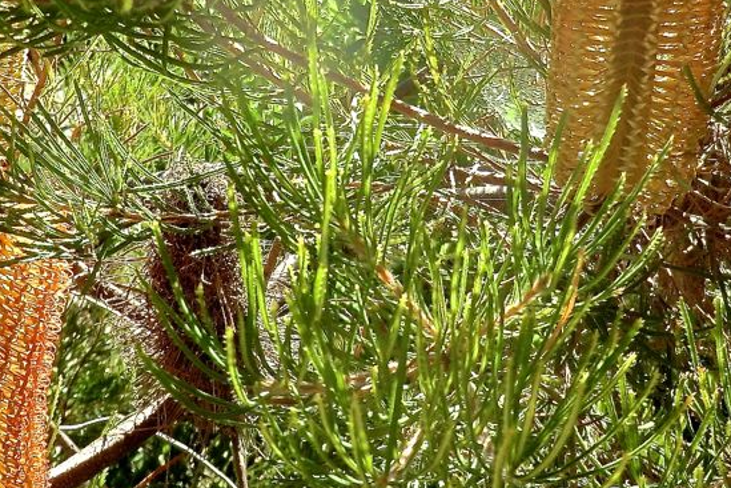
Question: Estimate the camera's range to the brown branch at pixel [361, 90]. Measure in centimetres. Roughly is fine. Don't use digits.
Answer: Sixty-four centimetres

